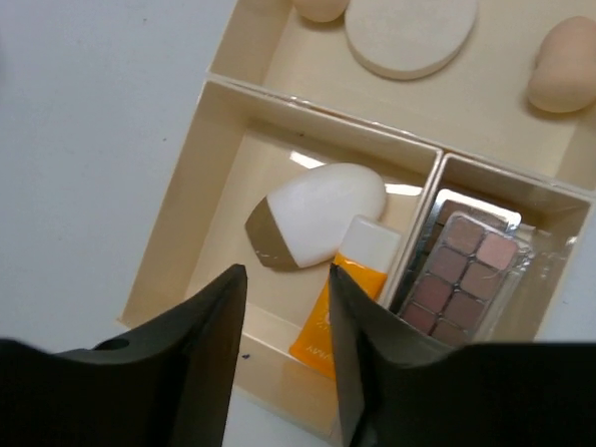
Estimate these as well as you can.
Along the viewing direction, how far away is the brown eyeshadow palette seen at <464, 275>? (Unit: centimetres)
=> ~24.2 centimetres.
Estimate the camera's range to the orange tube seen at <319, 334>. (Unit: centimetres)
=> ~26.3 centimetres.
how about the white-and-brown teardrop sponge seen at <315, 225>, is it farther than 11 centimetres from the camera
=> Yes.
